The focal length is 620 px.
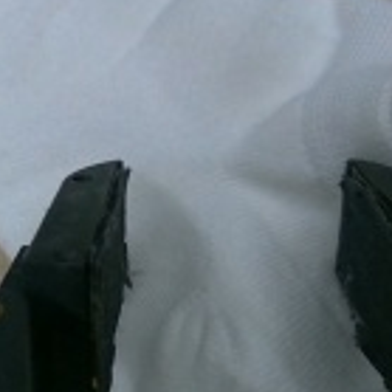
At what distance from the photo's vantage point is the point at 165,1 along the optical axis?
127 mm

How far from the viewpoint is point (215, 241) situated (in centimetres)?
9.7

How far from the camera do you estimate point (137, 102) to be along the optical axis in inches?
4.52

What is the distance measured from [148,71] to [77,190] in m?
0.042

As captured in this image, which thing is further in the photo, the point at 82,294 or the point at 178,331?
the point at 178,331

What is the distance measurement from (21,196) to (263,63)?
4.9 cm

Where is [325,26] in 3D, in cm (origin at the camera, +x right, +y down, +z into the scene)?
(2.3, -3.0, 10.9)

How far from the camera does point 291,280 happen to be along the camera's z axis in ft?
0.305

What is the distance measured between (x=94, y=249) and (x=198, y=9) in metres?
0.066

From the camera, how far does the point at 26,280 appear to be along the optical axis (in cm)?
6.9

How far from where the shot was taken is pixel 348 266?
0.089m

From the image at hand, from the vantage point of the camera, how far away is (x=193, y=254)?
0.097 metres

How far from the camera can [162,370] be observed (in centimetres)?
9.0

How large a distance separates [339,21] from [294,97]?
0.017m

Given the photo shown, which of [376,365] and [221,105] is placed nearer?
[376,365]

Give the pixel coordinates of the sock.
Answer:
(49, 18)

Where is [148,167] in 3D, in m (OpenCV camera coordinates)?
(-0.008, -0.005, 0.106)

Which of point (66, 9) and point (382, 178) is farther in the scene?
point (66, 9)
